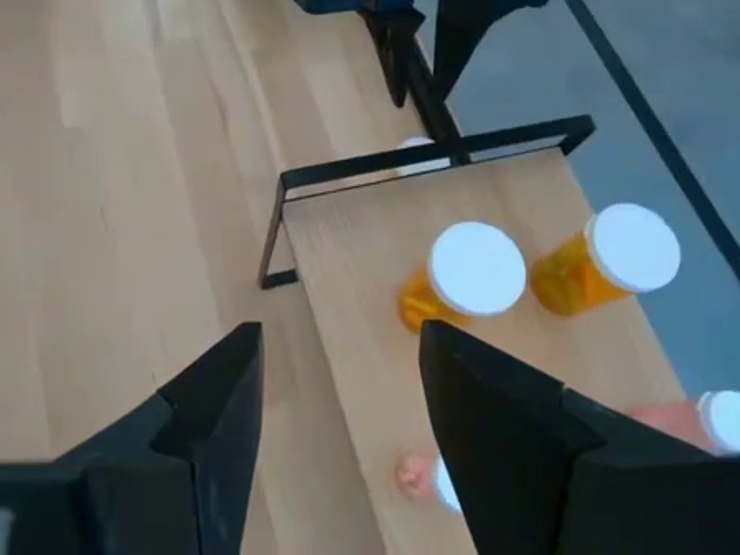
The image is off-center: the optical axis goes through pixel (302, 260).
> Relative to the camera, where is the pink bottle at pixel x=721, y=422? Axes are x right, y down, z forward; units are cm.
[19.3, 7.7, 24.0]
